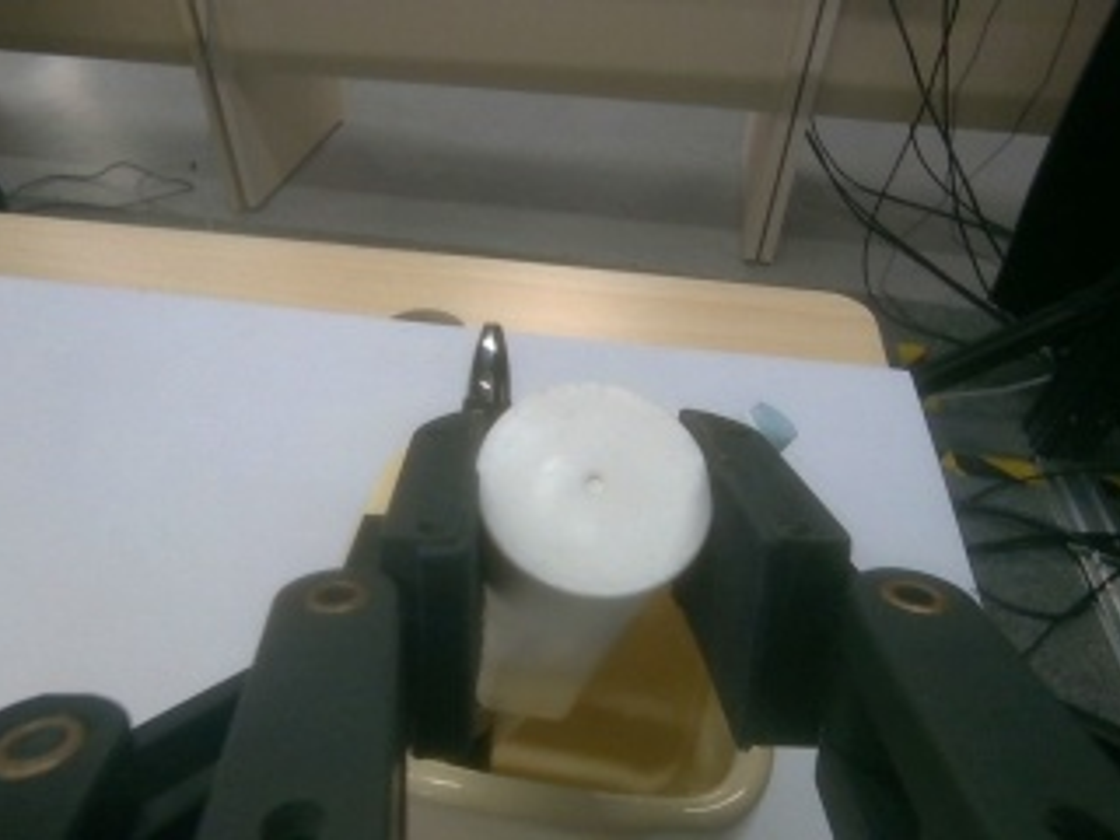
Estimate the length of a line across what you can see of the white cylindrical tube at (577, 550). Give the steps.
Real size ≈ 2.3 cm
Opposite edges: (496, 552), (699, 549)
Size in the image = √((699 − 496)² + (552 − 549)²) = 203 px
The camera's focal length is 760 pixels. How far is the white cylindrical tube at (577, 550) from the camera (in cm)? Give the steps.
Distance from the camera = focal length × real size / size in the image = 760 × 2.3 / 203 = 8.6 cm
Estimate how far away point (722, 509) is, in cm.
8.4
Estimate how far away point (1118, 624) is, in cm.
109.7
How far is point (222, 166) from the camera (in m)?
1.723
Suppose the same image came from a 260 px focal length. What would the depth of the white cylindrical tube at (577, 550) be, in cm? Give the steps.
Distance from the camera = focal length × real size / size in the image = 260 × 2.3 / 203 = 2.9 cm
